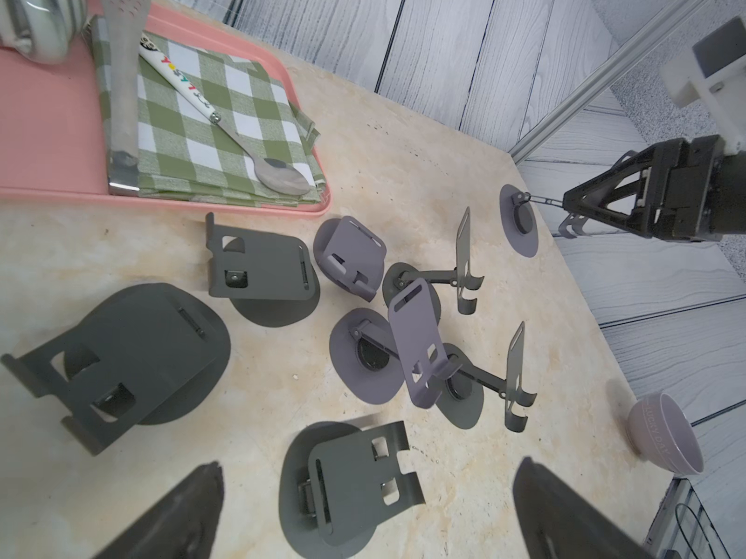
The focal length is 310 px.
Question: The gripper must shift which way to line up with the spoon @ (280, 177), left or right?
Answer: left

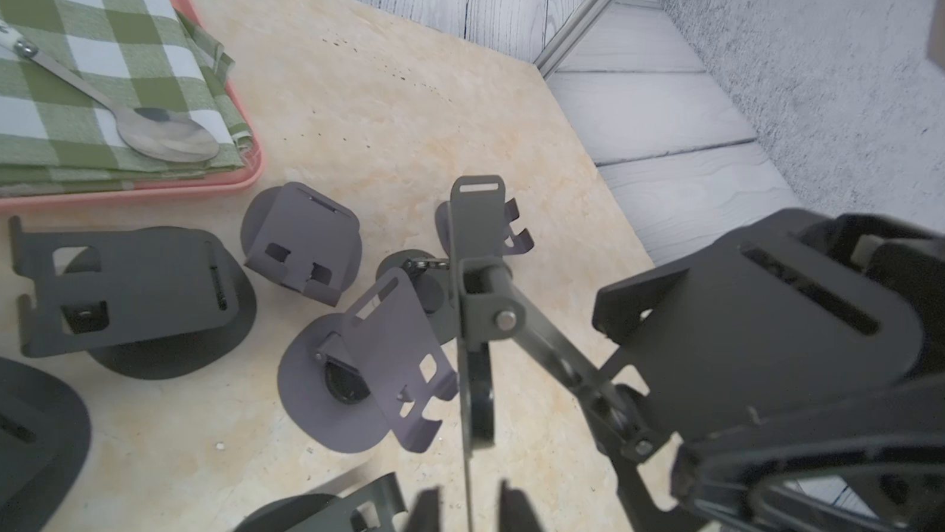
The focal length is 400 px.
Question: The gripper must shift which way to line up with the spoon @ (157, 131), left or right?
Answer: left

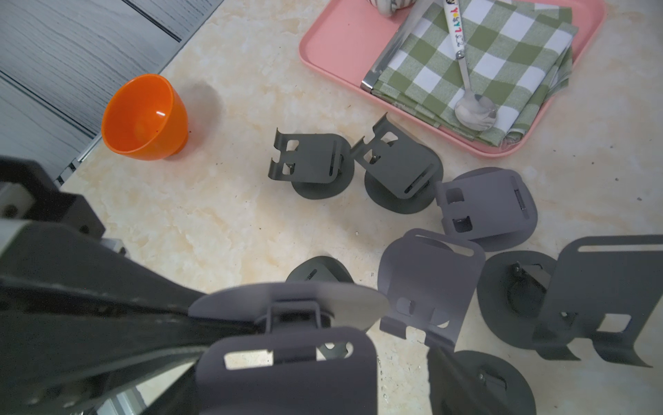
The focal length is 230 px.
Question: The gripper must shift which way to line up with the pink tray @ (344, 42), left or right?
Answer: right

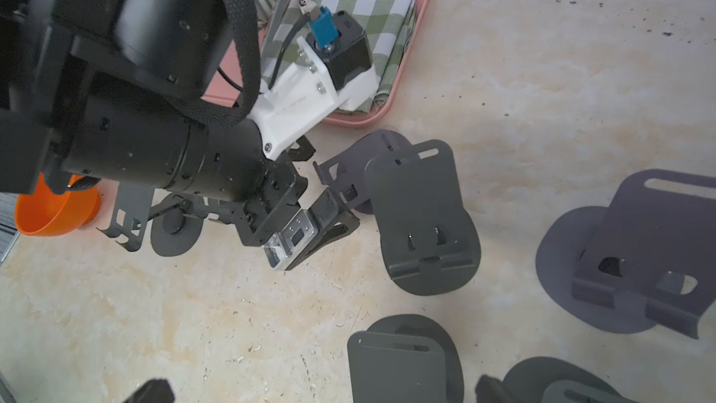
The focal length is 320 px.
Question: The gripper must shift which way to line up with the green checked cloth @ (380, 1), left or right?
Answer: right

